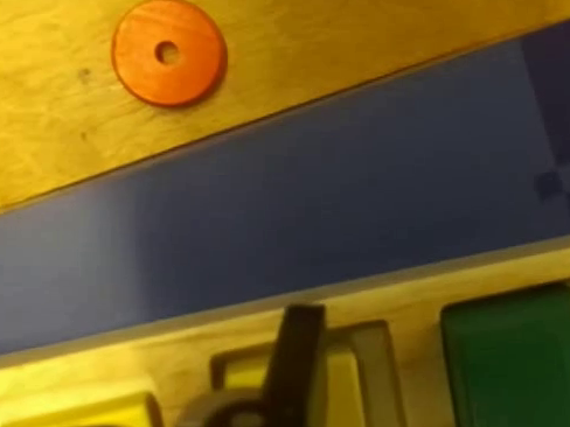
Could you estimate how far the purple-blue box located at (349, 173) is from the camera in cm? It's 19.3 cm away.
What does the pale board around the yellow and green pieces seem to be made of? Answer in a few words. Light-coloured wood
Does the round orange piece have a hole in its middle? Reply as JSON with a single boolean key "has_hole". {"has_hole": true}
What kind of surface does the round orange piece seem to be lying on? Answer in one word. Table
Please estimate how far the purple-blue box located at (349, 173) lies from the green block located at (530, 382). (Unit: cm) About 6.1 cm, straight-line.
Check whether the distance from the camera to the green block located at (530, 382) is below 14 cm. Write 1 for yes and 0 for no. 0
